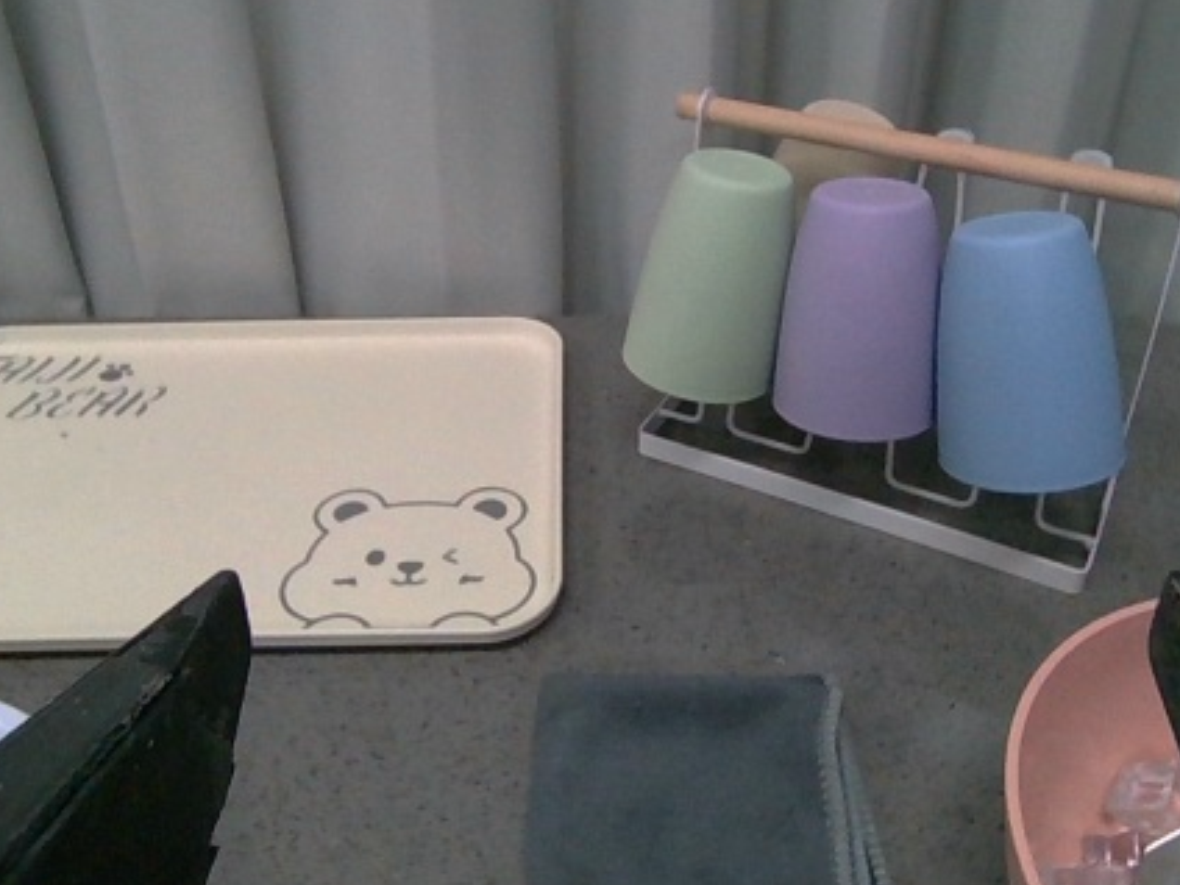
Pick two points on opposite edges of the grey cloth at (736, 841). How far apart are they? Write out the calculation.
Physical size ≈ 12.3 cm
Edge pixels: (527, 839), (877, 843)
Size in the image = √((877 - 527)² + (843 - 839)²) = 350 px
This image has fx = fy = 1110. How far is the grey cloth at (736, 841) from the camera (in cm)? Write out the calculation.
Distance from the camera = focal length · physical size / size in the image = 1110 · 12.3 / 350 = 39.0 cm
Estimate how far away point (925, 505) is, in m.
0.55
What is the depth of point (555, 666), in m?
0.47
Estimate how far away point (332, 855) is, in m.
0.39
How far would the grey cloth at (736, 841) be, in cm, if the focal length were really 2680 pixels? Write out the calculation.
Distance from the camera = focal length · physical size / size in the image = 2680 · 12.3 / 350 = 94.2 cm
